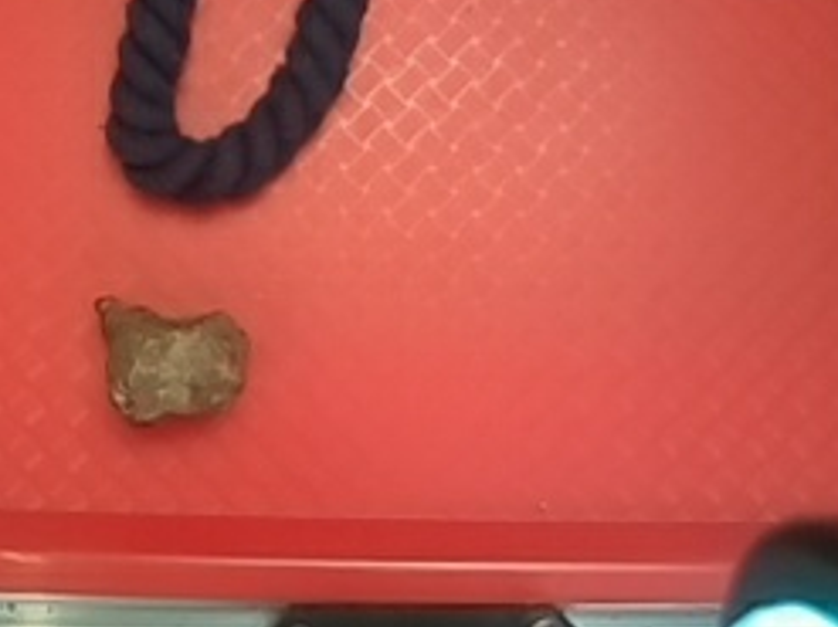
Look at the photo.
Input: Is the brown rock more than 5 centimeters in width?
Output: no
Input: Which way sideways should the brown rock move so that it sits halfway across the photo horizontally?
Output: right
